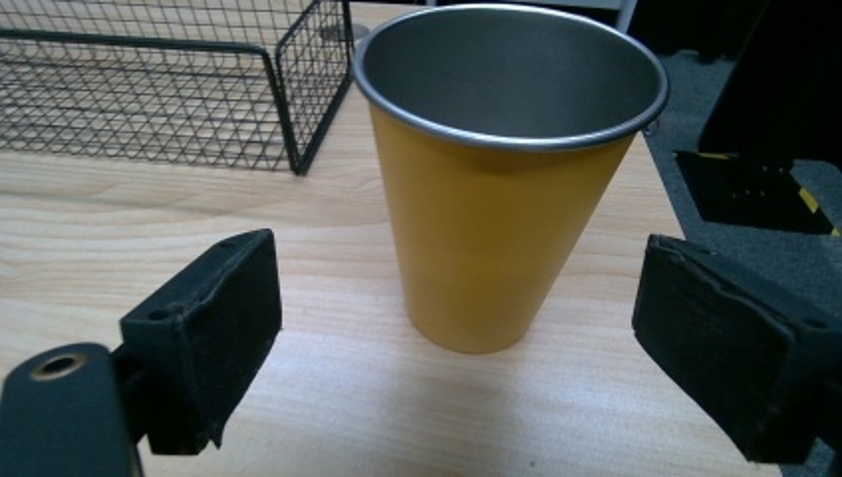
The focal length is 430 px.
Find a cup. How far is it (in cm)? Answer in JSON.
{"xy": [513, 92], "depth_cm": 16.4}
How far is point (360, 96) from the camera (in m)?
0.33
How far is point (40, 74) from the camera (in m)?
0.35
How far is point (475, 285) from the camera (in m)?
0.14
